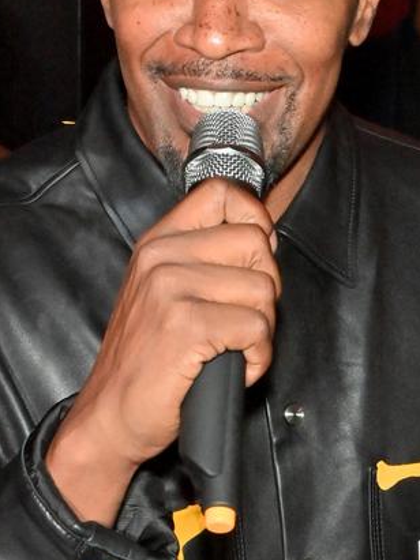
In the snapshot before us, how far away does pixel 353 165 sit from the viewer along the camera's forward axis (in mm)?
1711

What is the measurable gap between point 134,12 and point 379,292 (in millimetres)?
393

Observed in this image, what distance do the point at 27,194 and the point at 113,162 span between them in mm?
88

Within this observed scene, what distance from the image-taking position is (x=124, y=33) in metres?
1.47

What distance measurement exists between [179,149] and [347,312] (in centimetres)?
26

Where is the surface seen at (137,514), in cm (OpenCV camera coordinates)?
(-6, 19, 132)

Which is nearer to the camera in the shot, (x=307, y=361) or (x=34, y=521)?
(x=34, y=521)

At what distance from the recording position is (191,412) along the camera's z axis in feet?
3.76

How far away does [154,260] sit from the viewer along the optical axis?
116 centimetres

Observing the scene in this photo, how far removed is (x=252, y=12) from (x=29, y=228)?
303mm

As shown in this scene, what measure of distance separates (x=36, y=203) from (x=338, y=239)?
0.31m

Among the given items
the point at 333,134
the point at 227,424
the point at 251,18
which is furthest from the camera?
the point at 333,134

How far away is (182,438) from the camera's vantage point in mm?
1142

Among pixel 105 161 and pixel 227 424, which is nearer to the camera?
pixel 227 424

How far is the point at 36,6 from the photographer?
4221mm

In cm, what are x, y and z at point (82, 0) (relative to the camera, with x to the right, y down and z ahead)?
(-32, -70, 413)

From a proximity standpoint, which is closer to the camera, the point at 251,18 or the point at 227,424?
the point at 227,424

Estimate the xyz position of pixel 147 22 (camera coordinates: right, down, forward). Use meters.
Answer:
(-0.05, -0.23, 1.44)

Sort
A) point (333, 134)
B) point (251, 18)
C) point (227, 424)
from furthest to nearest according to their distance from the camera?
point (333, 134) > point (251, 18) > point (227, 424)

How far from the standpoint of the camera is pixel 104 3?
1.57m

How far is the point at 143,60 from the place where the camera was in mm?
1459

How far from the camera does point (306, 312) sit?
62.6 inches

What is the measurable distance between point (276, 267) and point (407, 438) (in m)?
0.49
